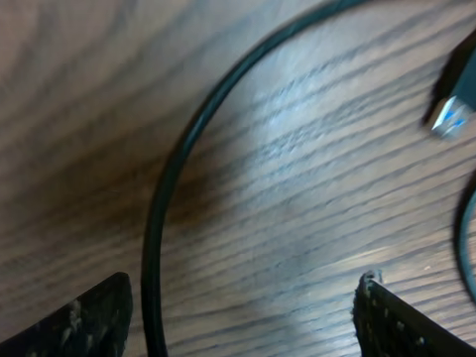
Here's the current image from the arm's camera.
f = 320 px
The left/right gap between the gripper fingers and the silver connector at x=452, y=113 measures 76 mm to the right.
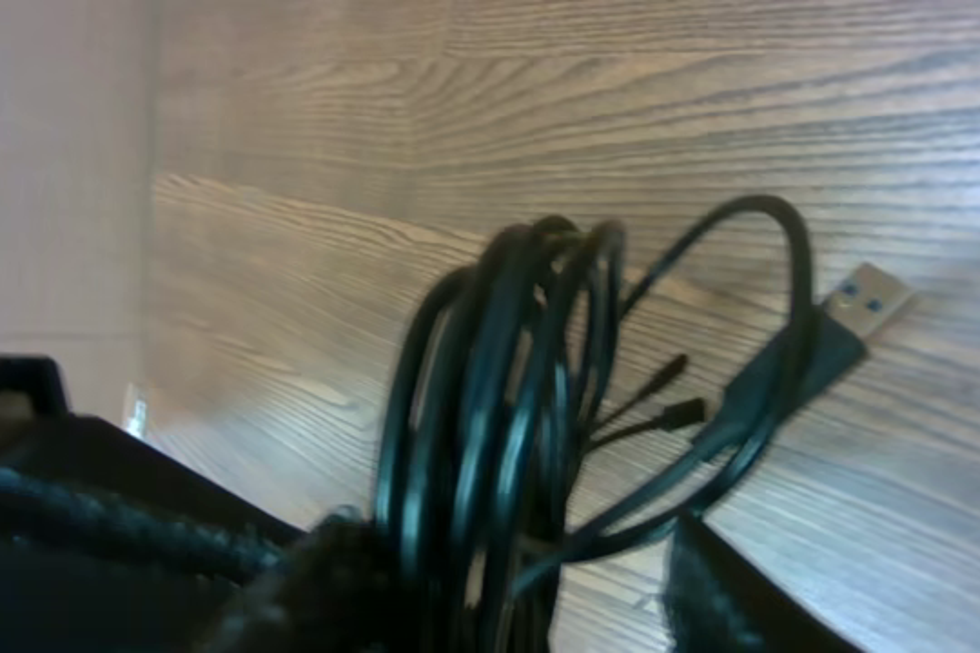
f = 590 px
The left/right gap between the gripper fingers and the silver connector at x=870, y=296 measures 157 mm to the right.
